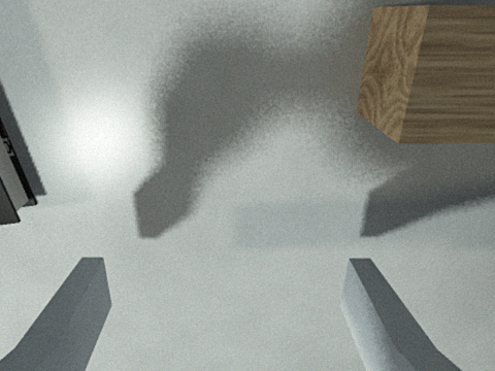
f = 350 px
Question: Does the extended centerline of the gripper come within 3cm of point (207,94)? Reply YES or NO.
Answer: NO

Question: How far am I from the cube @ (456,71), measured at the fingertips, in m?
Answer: 0.068

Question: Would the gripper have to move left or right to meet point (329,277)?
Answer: right

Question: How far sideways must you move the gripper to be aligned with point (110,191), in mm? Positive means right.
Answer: -34

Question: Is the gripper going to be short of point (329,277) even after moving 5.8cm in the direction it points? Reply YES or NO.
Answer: NO

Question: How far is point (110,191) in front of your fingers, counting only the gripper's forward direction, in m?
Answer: 0.022

